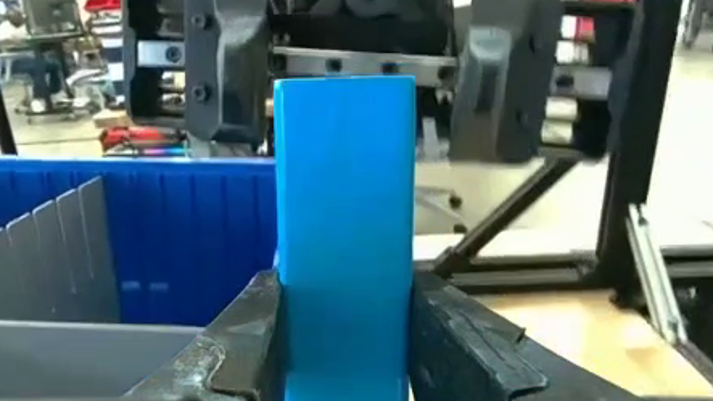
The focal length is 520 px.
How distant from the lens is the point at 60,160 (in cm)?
48.7

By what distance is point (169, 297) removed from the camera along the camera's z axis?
53.7 cm

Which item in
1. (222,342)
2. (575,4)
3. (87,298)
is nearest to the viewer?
(222,342)

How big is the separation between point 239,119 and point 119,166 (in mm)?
378

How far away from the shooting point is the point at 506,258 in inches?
27.27

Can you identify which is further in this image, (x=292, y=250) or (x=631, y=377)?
(x=631, y=377)

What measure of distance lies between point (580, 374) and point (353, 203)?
45 mm

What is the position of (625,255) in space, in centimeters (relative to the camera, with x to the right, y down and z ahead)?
(31.5, 6.5, 64.8)

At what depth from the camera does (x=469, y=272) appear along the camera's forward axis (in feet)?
2.235

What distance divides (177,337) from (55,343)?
0.226 feet

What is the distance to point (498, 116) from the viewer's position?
0.540 feet

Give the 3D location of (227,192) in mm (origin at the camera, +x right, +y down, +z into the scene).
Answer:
(-126, -8, 496)

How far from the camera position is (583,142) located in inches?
7.81

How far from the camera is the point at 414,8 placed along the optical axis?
0.653 feet

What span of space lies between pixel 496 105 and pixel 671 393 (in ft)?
1.541

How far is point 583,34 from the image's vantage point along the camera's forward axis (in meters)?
0.195

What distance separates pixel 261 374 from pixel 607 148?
0.169 metres

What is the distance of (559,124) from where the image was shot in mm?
204

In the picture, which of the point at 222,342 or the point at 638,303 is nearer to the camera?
the point at 222,342

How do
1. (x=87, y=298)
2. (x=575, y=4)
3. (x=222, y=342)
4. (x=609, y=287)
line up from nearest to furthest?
(x=222, y=342)
(x=575, y=4)
(x=87, y=298)
(x=609, y=287)

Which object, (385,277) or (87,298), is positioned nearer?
(385,277)

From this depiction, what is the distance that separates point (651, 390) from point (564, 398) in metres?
0.538

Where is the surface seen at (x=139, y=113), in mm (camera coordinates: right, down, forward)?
(-87, -35, 201)
